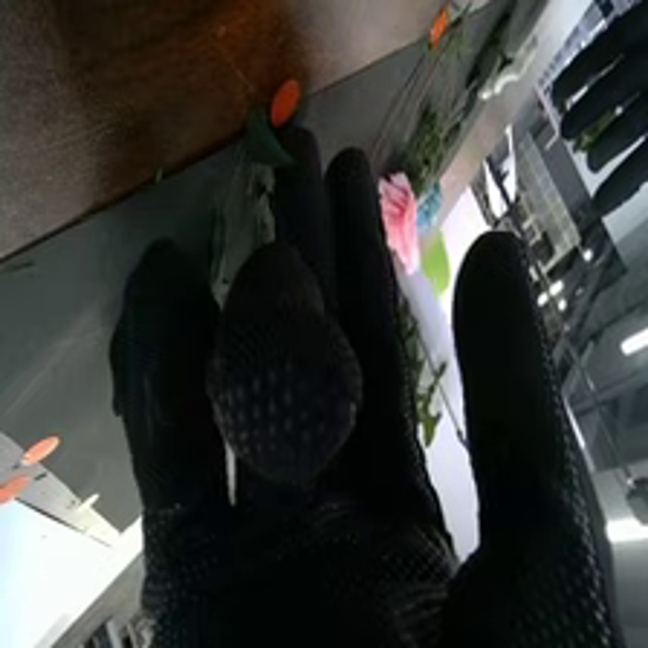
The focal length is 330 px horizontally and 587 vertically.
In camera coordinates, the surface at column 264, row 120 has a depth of 12.9 cm.
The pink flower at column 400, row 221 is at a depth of 25.7 cm.
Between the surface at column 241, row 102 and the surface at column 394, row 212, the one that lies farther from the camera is the surface at column 394, row 212.
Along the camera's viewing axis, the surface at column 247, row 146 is 13.2 cm out.
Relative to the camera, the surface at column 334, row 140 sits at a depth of 18.2 cm.
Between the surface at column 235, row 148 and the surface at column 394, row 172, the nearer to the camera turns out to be the surface at column 235, row 148.
